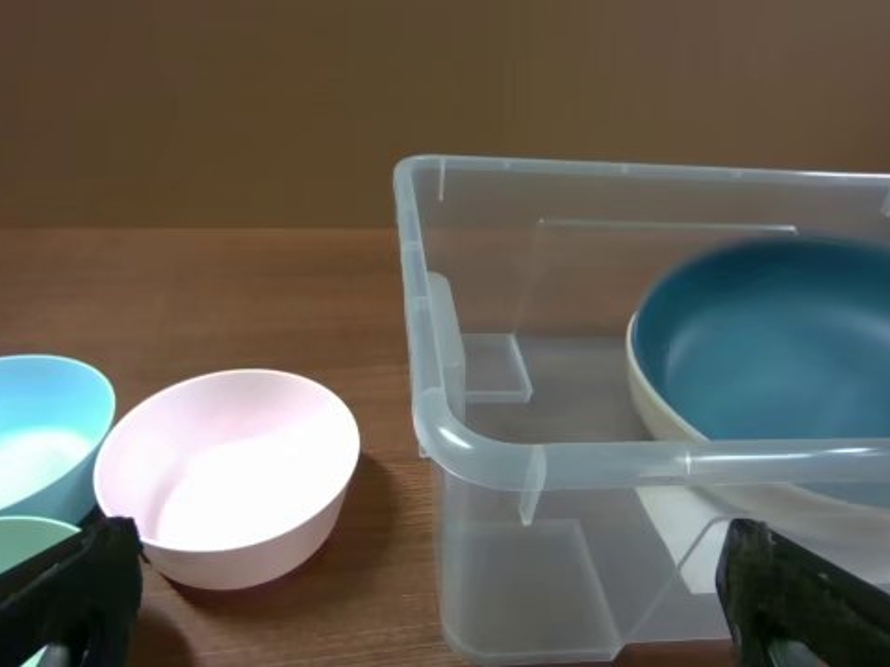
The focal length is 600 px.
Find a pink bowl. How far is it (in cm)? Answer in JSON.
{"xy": [228, 456], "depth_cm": 33.0}
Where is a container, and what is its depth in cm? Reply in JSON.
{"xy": [583, 525], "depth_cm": 19.0}
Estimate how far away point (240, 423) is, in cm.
33.1
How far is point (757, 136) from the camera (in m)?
0.620
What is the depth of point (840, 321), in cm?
36.5
